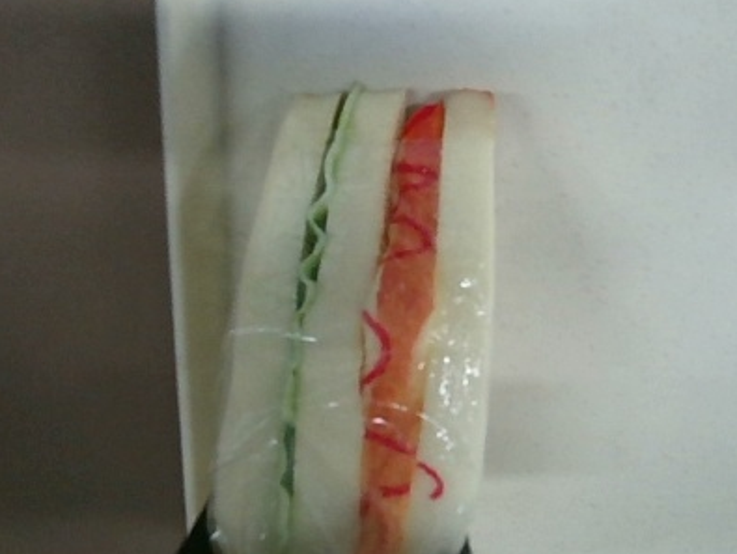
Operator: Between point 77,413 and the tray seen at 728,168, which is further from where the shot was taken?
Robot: Point 77,413
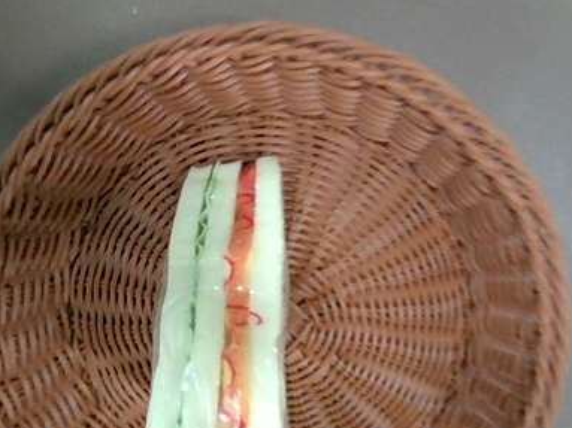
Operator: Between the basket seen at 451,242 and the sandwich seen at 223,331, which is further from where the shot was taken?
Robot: The basket
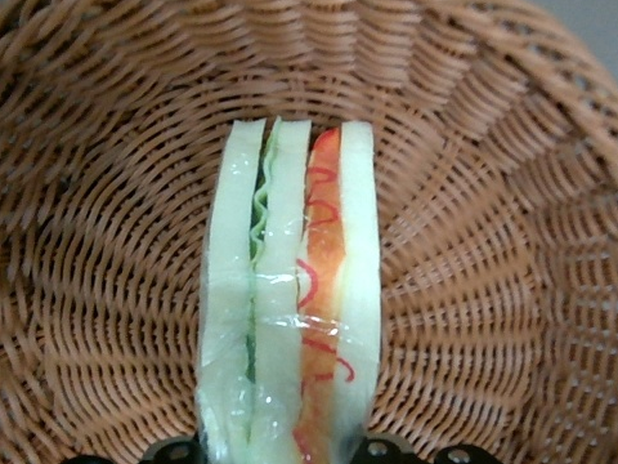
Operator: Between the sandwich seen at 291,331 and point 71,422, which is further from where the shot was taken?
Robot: Point 71,422
